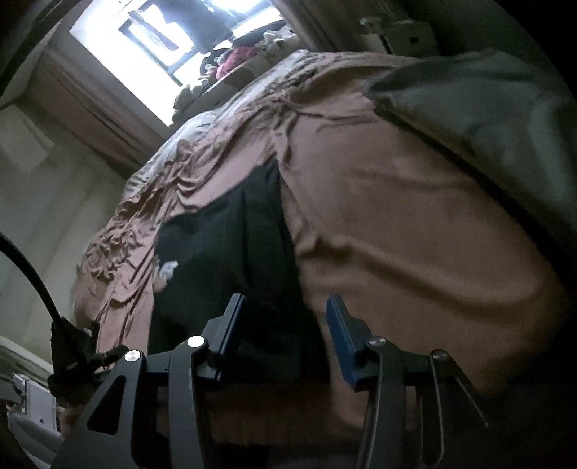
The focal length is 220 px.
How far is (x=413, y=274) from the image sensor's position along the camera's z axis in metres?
0.161

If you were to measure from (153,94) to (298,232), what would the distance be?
206.2cm

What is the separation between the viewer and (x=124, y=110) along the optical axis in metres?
1.215

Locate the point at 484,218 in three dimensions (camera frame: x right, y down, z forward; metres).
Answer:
(0.163, -0.029, 0.138)

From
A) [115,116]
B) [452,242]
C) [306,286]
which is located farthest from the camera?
[115,116]

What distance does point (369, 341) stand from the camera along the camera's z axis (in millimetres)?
76

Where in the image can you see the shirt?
[230,253]

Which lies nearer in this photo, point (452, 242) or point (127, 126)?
point (452, 242)

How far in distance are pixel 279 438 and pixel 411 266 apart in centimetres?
18.3

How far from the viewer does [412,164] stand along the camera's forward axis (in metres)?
0.208

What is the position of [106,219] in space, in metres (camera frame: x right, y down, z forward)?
(-1.232, -0.233, 1.244)

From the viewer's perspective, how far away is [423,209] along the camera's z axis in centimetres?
18.0

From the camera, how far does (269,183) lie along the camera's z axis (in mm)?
341

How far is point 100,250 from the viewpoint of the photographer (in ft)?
2.891

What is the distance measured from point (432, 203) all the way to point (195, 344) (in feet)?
0.681

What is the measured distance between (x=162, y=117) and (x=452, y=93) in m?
1.888

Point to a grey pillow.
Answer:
[479,119]

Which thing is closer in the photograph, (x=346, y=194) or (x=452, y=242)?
(x=452, y=242)

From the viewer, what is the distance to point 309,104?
0.446 m
